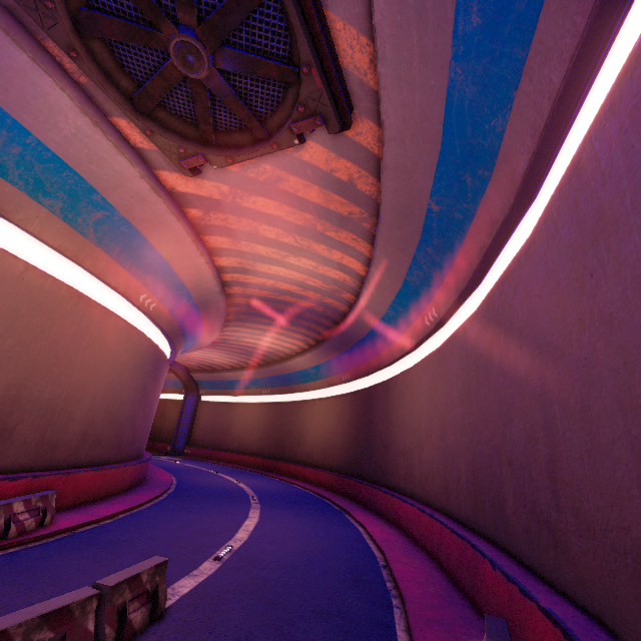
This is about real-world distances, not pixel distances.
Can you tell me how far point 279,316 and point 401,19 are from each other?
19.8 m

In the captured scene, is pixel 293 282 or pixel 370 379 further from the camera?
pixel 370 379

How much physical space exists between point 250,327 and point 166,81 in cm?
2043

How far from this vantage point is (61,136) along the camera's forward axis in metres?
9.15

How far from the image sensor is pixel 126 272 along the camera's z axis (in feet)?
45.1

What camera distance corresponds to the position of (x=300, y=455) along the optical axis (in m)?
32.1

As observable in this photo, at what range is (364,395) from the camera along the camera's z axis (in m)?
24.3

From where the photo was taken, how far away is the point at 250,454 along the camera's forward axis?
38875mm

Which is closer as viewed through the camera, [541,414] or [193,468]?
[541,414]

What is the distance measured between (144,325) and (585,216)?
725 inches

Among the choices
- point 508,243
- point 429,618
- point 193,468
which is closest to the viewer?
point 429,618

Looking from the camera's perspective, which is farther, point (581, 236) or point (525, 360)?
point (525, 360)

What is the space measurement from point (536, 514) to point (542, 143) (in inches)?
266

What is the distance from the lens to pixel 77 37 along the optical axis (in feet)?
23.6

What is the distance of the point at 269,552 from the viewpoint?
10.0 m

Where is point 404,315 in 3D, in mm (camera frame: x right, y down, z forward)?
(4269, -230, 16359)

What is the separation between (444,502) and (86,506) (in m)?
13.6

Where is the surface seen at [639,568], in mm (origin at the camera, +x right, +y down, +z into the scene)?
(3534, 2746, 3551)

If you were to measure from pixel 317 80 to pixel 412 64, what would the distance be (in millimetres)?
2070

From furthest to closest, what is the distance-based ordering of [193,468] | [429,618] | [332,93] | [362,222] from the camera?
[193,468]
[362,222]
[332,93]
[429,618]

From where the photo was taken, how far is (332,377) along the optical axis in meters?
29.4

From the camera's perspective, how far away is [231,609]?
6445mm

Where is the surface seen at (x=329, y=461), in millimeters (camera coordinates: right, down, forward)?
(728, 12040, 27422)
